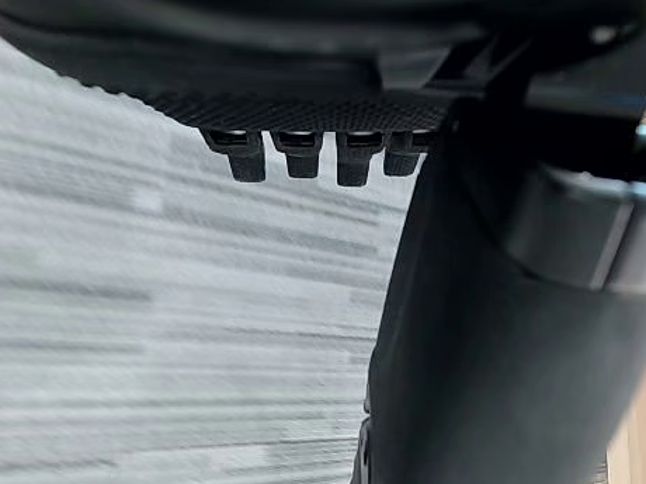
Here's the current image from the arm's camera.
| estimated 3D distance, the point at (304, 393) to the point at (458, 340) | 689 mm |
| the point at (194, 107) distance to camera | 74 mm |
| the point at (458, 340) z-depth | 55 mm |
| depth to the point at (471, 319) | 53 mm |
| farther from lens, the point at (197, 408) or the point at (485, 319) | the point at (197, 408) |
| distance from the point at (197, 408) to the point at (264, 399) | 104 mm |
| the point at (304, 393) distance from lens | 700 mm |
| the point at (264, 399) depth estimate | 665 mm |
